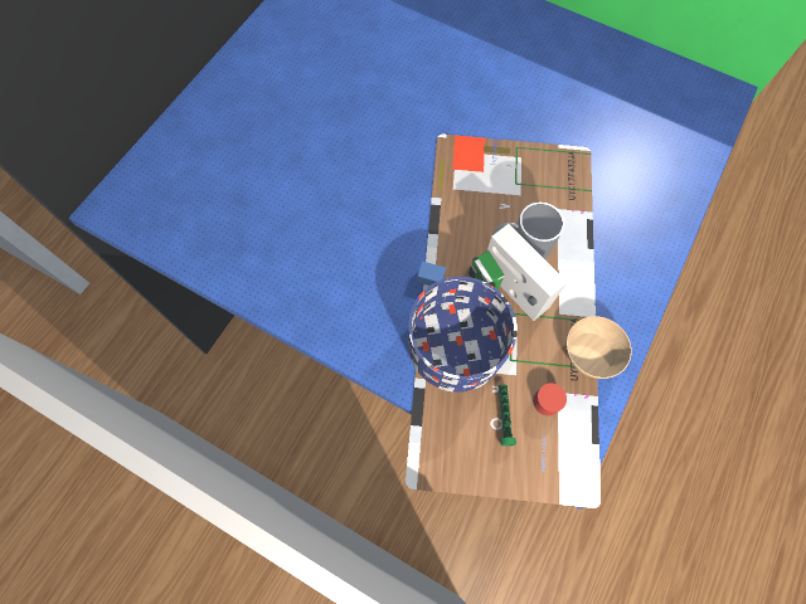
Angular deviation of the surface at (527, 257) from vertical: 90 deg
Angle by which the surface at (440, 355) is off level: 0 deg
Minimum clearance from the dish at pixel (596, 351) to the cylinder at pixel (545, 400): 41 millimetres
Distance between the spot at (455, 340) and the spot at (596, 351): 239 millimetres
